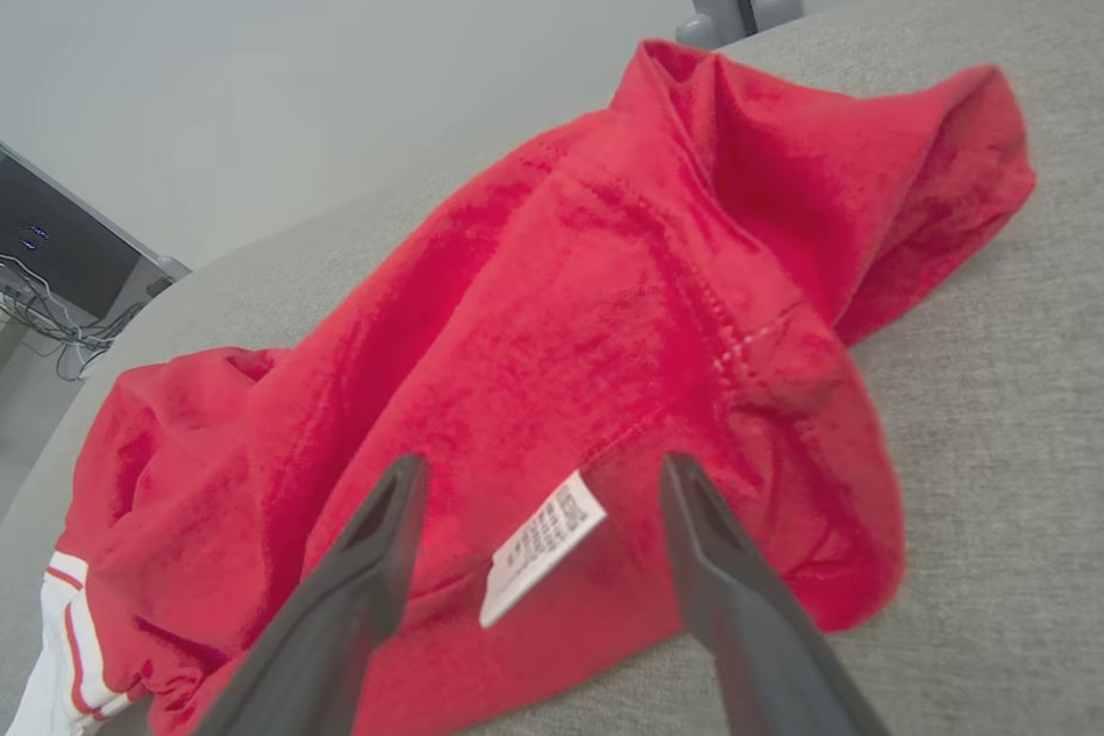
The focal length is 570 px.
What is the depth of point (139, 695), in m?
0.20
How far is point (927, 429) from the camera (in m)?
0.13
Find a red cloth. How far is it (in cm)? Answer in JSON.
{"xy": [612, 316], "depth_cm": 10.8}
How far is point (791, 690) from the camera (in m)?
0.06
